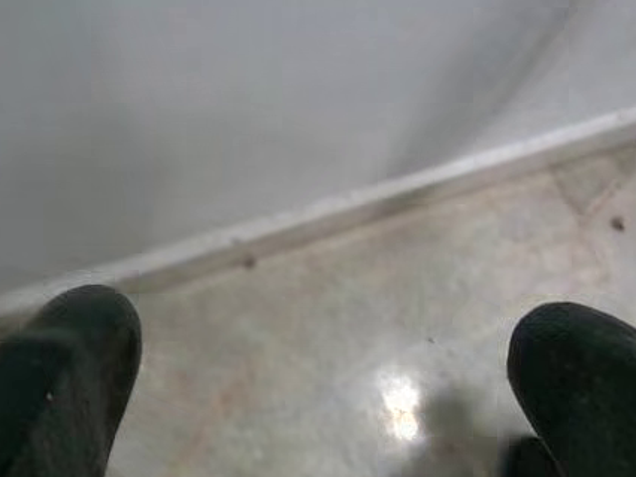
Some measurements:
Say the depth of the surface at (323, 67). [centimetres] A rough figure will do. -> 37 cm
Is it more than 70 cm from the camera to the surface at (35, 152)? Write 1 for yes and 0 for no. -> 0
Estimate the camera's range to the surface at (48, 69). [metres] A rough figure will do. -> 0.28 m
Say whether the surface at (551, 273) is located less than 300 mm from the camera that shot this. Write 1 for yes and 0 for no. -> 0
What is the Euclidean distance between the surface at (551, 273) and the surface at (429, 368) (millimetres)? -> 188 mm
